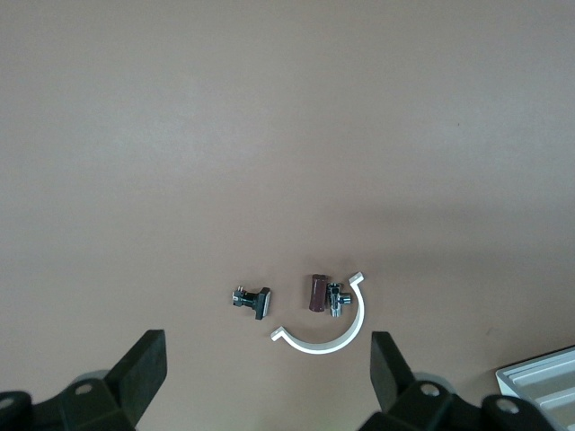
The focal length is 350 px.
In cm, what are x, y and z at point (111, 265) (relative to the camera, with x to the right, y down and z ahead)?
(-31.9, 8.2, 62.0)

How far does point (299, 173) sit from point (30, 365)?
24.25 inches

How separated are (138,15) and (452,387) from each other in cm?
86.0

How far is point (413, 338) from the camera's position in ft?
2.112

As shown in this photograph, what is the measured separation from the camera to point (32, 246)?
2.013 ft

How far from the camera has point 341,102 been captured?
1.898ft

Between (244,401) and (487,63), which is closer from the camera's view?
(487,63)

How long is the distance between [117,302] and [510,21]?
82.4cm

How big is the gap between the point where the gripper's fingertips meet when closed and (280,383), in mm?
550

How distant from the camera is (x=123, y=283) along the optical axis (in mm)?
625

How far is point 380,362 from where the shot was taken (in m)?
0.136

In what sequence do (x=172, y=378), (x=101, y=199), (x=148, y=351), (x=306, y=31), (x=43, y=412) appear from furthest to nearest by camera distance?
1. (x=172, y=378)
2. (x=101, y=199)
3. (x=306, y=31)
4. (x=148, y=351)
5. (x=43, y=412)

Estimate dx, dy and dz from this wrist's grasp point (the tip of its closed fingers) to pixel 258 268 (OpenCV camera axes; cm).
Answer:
(-4.7, 2.4, 45.7)

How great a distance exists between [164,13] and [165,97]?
130 mm

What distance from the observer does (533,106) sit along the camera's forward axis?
1.904ft

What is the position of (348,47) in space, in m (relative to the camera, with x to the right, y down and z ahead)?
(0.094, -0.281, 0.565)

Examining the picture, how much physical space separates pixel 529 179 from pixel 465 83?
20.0cm

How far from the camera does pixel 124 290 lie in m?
0.627

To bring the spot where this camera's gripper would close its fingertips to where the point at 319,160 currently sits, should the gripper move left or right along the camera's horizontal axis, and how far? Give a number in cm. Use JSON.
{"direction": "right", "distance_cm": 6.0}

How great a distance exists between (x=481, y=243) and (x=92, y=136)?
2.298 ft

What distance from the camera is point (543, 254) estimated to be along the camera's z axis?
620mm

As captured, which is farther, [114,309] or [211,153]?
[114,309]

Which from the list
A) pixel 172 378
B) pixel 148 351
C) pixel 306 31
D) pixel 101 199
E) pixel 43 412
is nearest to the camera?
pixel 43 412

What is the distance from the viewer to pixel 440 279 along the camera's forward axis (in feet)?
2.054

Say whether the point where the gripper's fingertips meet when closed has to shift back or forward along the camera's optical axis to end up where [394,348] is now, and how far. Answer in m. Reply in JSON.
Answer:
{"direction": "back", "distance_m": 0.030}

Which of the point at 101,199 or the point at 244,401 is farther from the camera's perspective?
the point at 244,401

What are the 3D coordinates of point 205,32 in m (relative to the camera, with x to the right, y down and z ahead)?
(-0.138, -0.303, 0.561)
